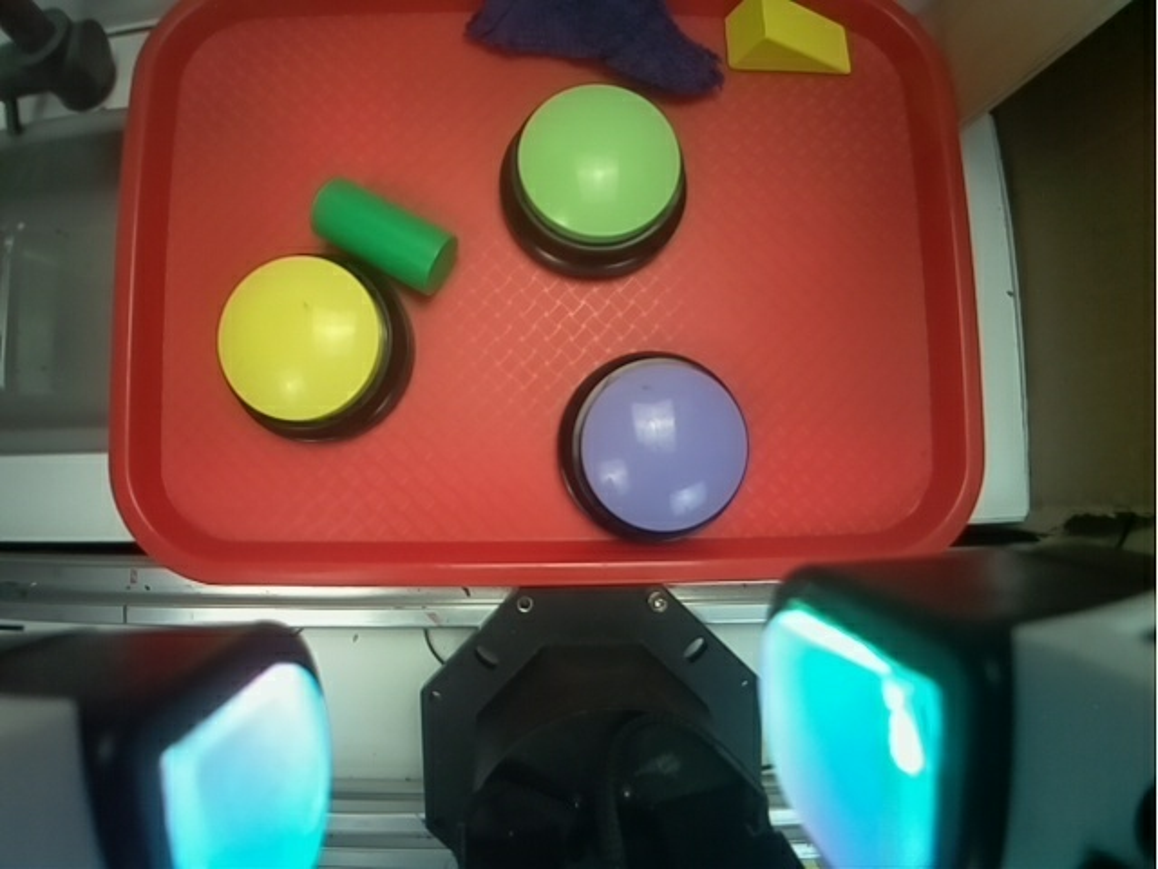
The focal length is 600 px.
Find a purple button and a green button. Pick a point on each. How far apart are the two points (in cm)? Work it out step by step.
Purple button: at (659, 446), depth ~ 24.9 cm
Green button: at (597, 167), depth ~ 25.0 cm
Difference in the image plane ~ 12.1 cm
Depth difference = 25.0 - 24.9 = 0.1 cm
Straight-line distance = sqrt(difference in the image plane**2 + depth difference**2) = sqrt(12.1**2 + 0.1**2) = 12.1 cm
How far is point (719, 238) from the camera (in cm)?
28.8
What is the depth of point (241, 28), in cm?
28.1
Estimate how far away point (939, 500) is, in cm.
28.1
